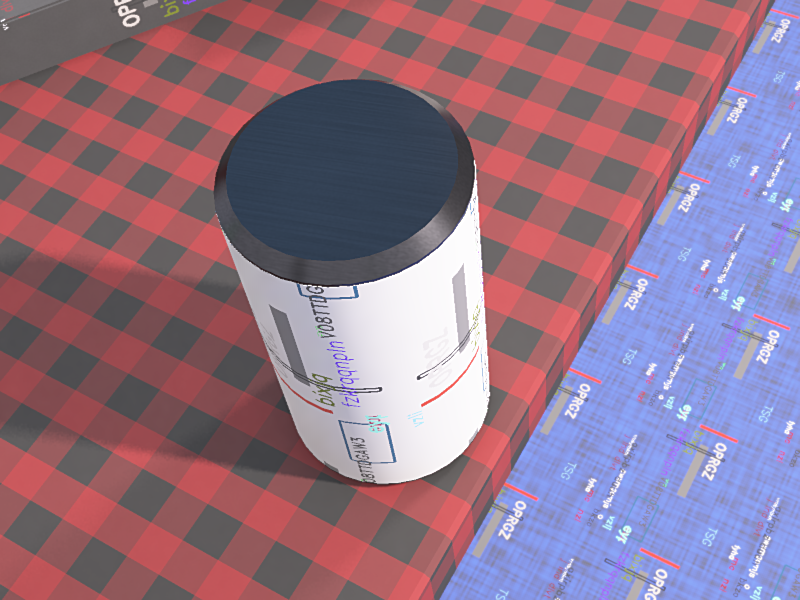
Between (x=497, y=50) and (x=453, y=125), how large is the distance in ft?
0.625

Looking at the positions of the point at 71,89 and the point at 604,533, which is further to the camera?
the point at 604,533

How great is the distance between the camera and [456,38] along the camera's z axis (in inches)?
18.71

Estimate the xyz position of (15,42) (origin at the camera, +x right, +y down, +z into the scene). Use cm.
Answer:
(-15.8, -10.6, 47.2)

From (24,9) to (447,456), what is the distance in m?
0.259

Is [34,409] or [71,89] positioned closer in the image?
[34,409]

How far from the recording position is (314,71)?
47.3cm

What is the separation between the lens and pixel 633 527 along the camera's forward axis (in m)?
1.170

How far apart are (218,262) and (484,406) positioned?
120 millimetres

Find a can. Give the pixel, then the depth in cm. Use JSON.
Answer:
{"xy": [363, 272], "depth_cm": 26.9}

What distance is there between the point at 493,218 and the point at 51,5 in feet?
0.666

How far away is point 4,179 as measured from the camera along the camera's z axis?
1.497ft

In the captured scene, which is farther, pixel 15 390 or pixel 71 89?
pixel 71 89

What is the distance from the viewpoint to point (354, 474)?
14.24 inches

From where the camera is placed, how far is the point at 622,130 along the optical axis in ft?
1.442

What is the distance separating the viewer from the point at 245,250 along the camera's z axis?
0.905 ft

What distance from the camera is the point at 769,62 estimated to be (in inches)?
58.94

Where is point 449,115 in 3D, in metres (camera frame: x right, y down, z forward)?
(0.013, -0.047, 0.293)
